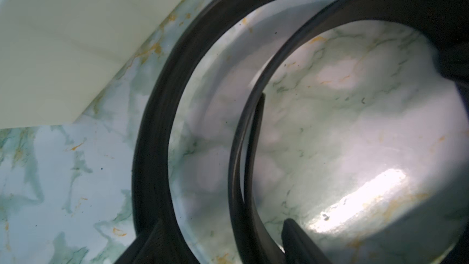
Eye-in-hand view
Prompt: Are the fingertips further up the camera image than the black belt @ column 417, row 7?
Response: No.

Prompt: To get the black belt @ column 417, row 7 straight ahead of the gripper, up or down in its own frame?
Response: It's up.

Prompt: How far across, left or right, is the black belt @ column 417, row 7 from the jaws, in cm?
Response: My estimate is 9.7 cm right.

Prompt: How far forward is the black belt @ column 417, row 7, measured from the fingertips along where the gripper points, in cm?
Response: Around 4.1 cm to go.

